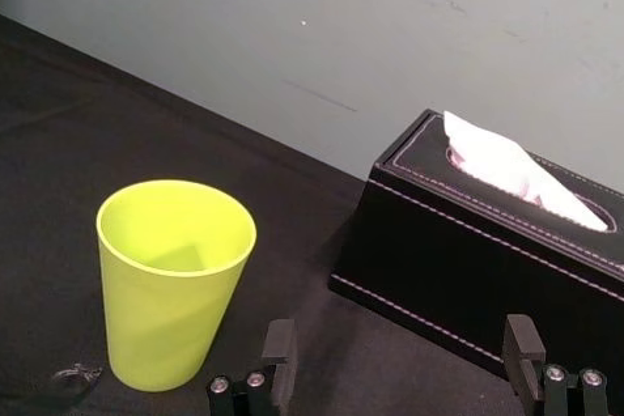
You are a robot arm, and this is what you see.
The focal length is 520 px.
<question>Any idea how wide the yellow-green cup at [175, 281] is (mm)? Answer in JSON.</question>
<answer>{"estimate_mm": 55}</answer>
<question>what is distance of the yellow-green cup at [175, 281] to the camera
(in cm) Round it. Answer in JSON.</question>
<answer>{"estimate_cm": 19}</answer>
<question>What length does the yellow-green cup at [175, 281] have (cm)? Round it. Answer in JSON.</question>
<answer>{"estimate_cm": 9}</answer>
